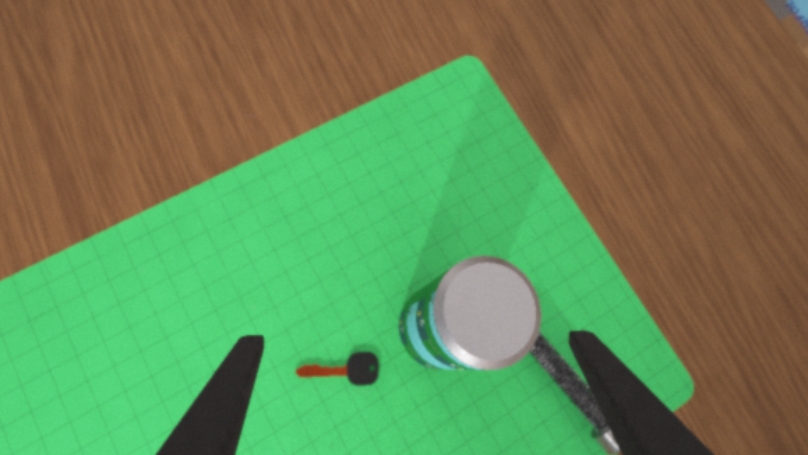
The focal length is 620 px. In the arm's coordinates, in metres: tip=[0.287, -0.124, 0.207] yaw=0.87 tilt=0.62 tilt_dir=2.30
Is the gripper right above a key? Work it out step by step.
Key: pixel (352, 369)
Going straight down, the gripper lands at: (348, 356)
Gap right in the image ~ 0.002 m
Gap up in the image ~ -0.007 m
Image right, in the arm's axes = (cos(yaw), sin(yaw)) = (cos(0.87), sin(0.87)) = (0.645, 0.764)
Image up, in the arm's axes = (-sin(yaw), cos(yaw)) = (-0.764, 0.645)
Move = gap right * image right + gap up * image up = 0.002 * (0.645, 0.764) + (-0.007) * (-0.764, 0.645) = (0.007, -0.003) m
Goal = tip + move = (0.287, -0.124) + (0.007, -0.003) = (0.294, -0.127) m
Length of the move = sqrt(0.007**2 + (-0.003)**2) = 0.008 m
Lined up (within 0.02 m)? 0.008 < 0.02, so yes
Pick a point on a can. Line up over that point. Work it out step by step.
Can: pixel (472, 317)
Going straight down, the gripper lands at: (348, 356)
Gap right in the image ~ 0.050 m
Gap up in the image ~ 0.015 m
Image right, in the arm's axes = (cos(yaw), sin(yaw)) = (cos(0.87), sin(0.87)) = (0.645, 0.764)
Image up, in the arm's axes = (-sin(yaw), cos(yaw)) = (-0.764, 0.645)
Move = gap right * image right + gap up * image up = 0.050 * (0.645, 0.764) + 0.015 * (-0.764, 0.645) = (0.021, 0.048) m
Goal = tip + move = (0.287, -0.124) + (0.021, 0.048) = (0.308, -0.076) m
Length of the move = sqrt(0.021**2 + 0.048**2) = 0.052 m
Lined up before the move (within 0.02 m)? 0.052 >= 0.02, so no
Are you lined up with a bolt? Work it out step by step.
Bolt: pixel (574, 391)
Going straight down, the gripper lands at: (348, 356)
Gap right in the image ~ 0.143 m
Gap up in the image ~ -0.023 m
Image right, in the arm's axes = (cos(yaw), sin(yaw)) = (cos(0.87), sin(0.87)) = (0.645, 0.764)
Image up, in the arm's axes = (-sin(yaw), cos(yaw)) = (-0.764, 0.645)
Move = gap right * image right + gap up * image up = 0.143 * (0.645, 0.764) + (-0.023) * (-0.764, 0.645) = (0.110, 0.094) m
Goal = tip + move = (0.287, -0.124) + (0.110, 0.094) = (0.397, -0.030) m
Length of the move = sqrt(0.110**2 + 0.094**2) = 0.145 m
Lined up (within 0.02 m)? 0.145 >= 0.02, so no
